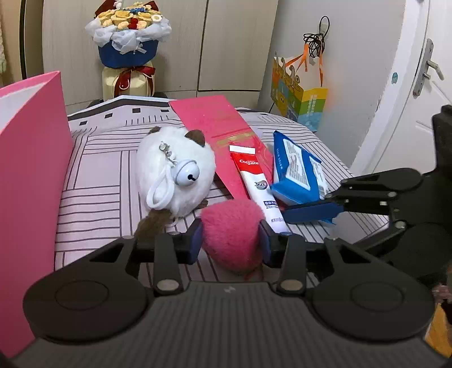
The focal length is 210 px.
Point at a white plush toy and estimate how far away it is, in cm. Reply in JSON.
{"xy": [175, 158], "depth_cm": 15.1}
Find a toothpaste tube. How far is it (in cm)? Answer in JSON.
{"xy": [243, 156], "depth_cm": 22.9}
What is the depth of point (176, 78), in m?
0.840
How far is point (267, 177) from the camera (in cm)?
23.3
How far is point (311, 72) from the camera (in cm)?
62.6
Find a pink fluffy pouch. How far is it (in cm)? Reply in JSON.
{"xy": [229, 222], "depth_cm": 14.8}
